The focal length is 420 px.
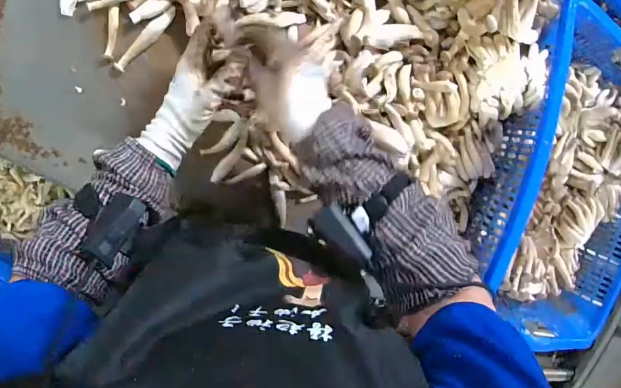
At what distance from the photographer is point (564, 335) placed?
69.4 centimetres

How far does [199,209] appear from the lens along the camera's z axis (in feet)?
1.911

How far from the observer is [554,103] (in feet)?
1.719

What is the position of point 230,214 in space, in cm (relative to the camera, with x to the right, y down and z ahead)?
(-11.5, 3.0, 59.6)

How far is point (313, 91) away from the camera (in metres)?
0.446

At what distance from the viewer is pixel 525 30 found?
1.727ft

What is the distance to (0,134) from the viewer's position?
0.478m

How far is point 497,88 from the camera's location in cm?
55.0

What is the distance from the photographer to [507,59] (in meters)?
0.539

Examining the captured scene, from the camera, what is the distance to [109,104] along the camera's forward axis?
1.711ft
